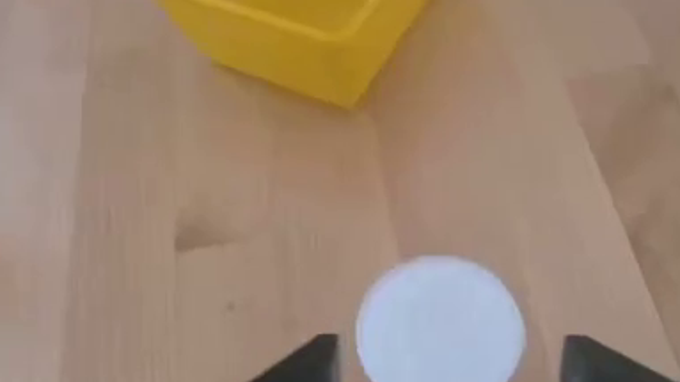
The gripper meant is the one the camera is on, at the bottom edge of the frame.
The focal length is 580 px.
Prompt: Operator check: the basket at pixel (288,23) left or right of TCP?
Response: left

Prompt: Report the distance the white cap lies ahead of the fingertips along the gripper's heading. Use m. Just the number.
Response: 0.052

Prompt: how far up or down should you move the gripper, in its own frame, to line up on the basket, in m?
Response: up: 0.068

